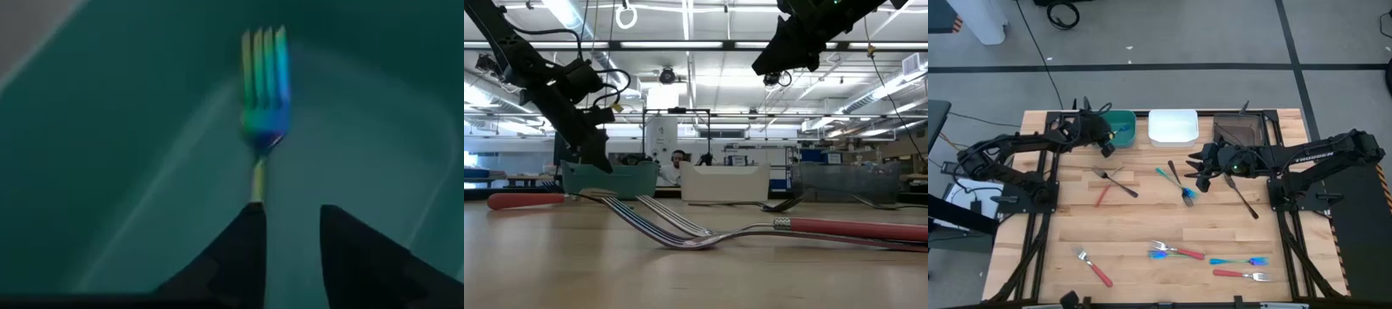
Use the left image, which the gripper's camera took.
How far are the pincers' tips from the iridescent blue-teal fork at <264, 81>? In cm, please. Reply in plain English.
Looks like 8.5cm.

